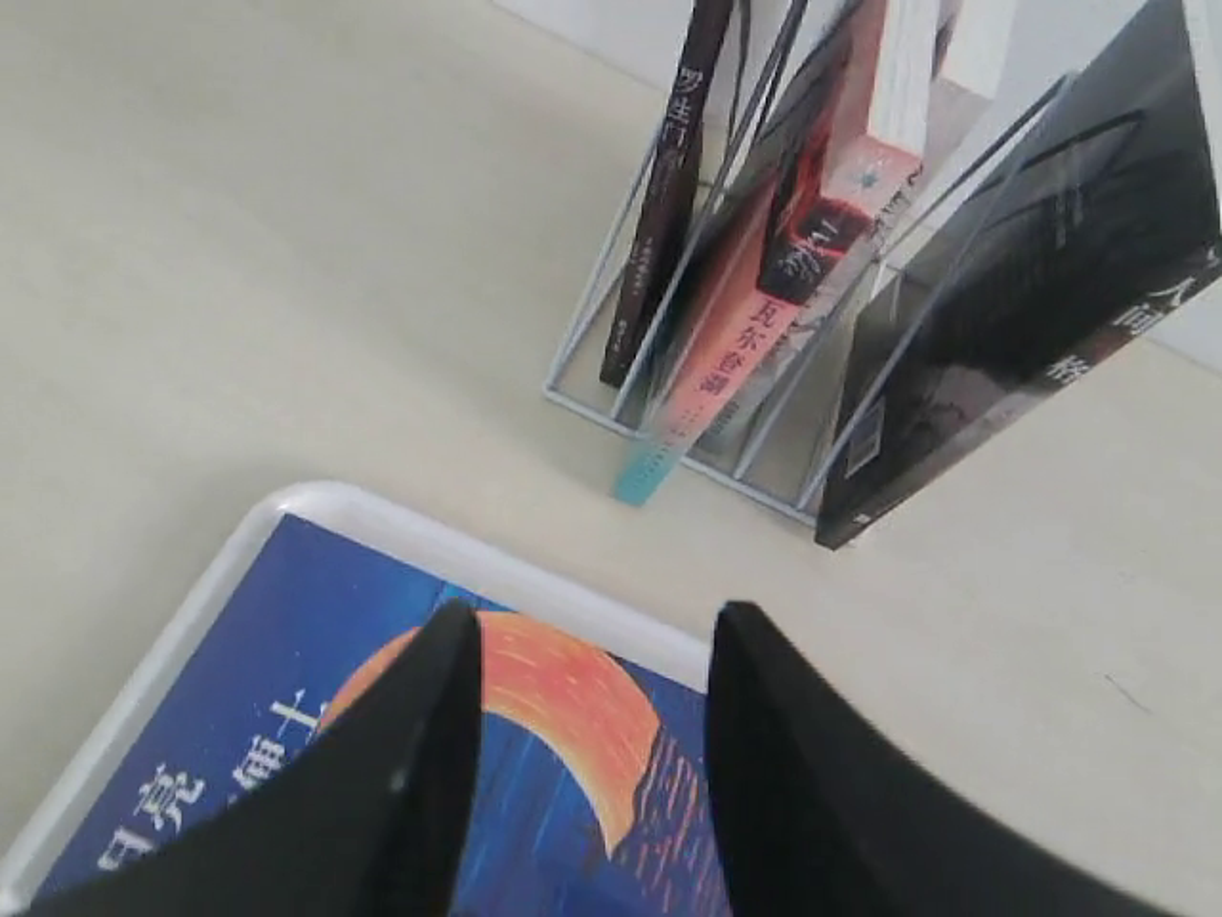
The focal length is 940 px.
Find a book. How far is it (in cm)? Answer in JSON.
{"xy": [1100, 234], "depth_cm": 30.8}
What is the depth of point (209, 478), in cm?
37.5
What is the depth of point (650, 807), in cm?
32.9
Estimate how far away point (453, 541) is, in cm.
38.1
